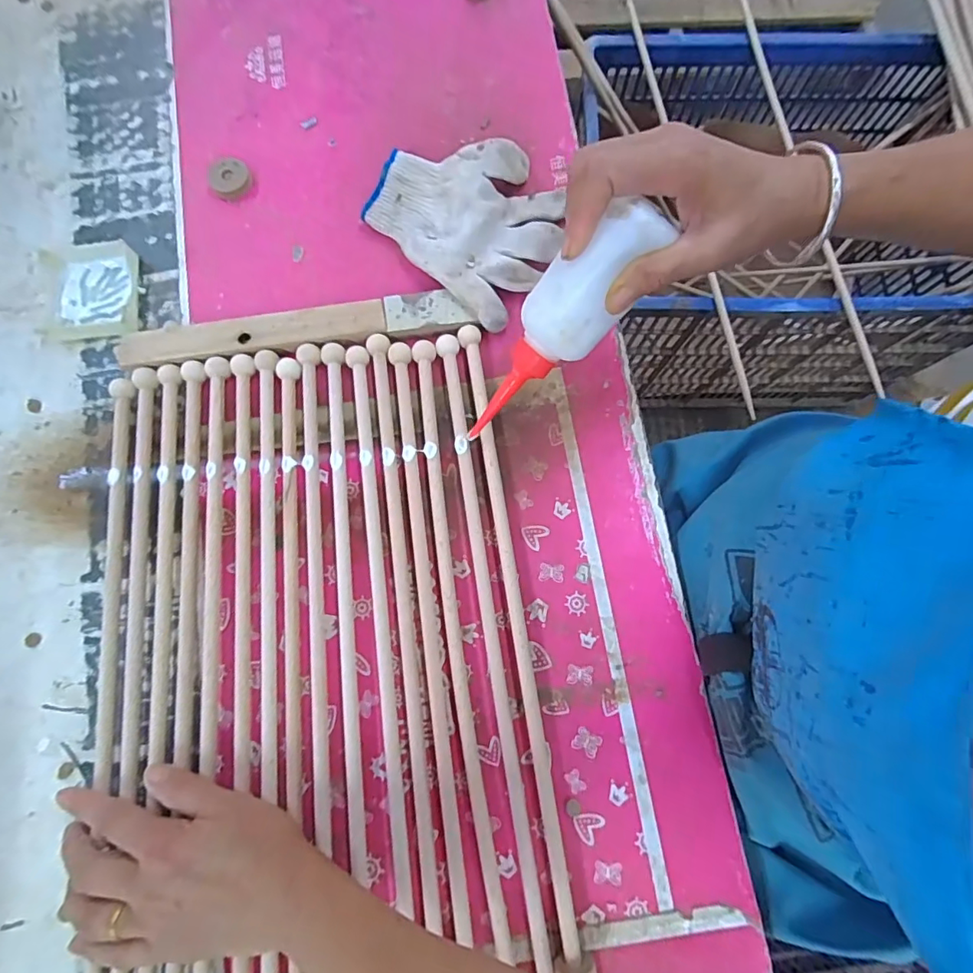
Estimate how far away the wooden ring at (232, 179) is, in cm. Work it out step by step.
Edge pixels: (207, 178), (252, 178)
Physical size ≈ 4.0 cm
Size in pixels = 252 - 207 = 45 px
Focal length ≈ 510 px
Distance = focal length * physical size / size in pixels = 510 * 4.0 / 45 = 45.3 cm
